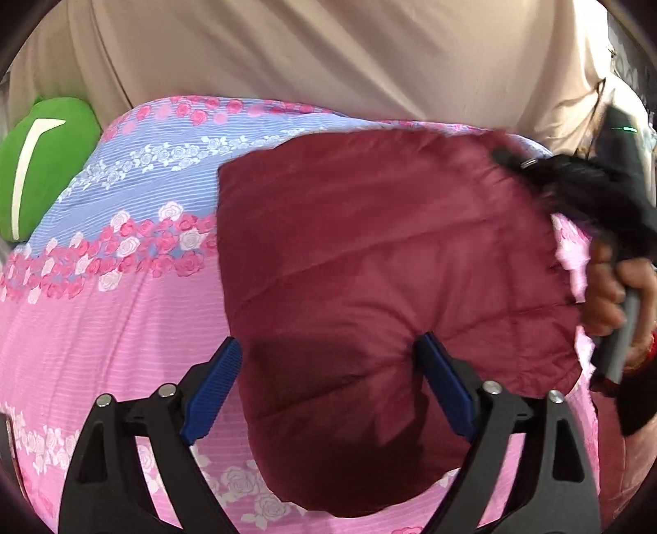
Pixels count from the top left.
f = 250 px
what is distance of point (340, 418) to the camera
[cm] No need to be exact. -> 10 cm
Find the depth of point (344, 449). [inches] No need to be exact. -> 4 in
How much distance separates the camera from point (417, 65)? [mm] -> 369 mm
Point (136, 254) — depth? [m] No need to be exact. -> 0.25 m
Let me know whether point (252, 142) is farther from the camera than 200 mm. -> Yes
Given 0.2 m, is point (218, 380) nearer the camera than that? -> Yes
